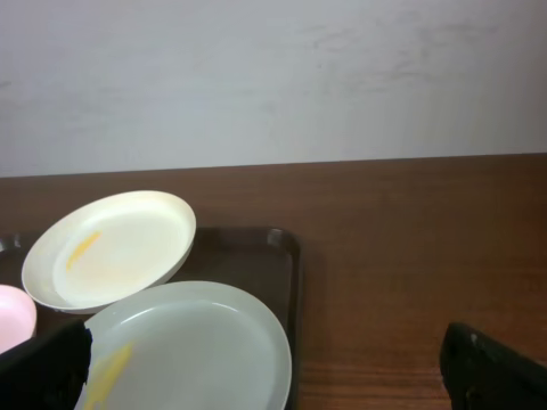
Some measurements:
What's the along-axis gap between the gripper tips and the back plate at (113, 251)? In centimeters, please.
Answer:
29.2 centimeters.
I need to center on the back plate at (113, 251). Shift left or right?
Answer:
Left.
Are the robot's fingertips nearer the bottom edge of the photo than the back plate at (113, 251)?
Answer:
Yes.
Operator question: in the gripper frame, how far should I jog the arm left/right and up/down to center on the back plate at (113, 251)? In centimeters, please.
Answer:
Left: 17.5 centimeters and down: 15.6 centimeters.
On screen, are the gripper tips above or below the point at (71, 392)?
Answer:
Above.
